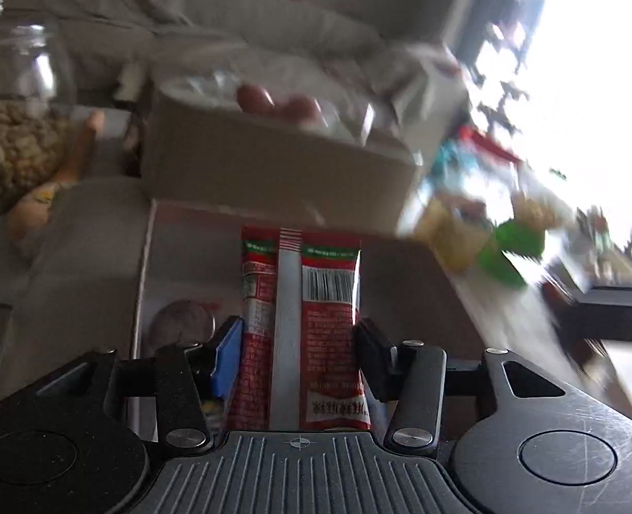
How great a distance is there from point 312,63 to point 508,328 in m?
1.509

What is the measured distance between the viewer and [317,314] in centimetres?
14.1

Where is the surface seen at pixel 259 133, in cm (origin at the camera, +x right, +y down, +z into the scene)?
(-4.1, -8.9, 26.5)

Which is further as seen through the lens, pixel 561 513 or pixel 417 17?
pixel 417 17

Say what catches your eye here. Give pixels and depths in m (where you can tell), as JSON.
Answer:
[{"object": "open cardboard box", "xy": [143, 285]}, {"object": "upright red snack packet", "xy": [308, 306], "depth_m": 0.142}]

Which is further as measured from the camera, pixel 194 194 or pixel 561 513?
pixel 194 194

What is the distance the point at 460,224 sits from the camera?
1.216 feet

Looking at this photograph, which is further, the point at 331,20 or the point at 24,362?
the point at 331,20

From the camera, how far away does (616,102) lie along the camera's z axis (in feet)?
6.720

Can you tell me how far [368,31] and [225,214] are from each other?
195.7cm

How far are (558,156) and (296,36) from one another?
237.6 centimetres

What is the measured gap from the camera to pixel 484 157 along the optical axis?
0.343 m

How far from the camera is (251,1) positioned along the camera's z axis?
1.536 m

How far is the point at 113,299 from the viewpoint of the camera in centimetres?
22.4

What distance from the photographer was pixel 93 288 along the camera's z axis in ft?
0.737

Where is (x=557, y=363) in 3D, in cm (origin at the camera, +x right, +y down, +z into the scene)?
(25.7, 11.6, 33.8)

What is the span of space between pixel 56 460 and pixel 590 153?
10.920ft

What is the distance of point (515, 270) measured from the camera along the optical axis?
0.418 meters
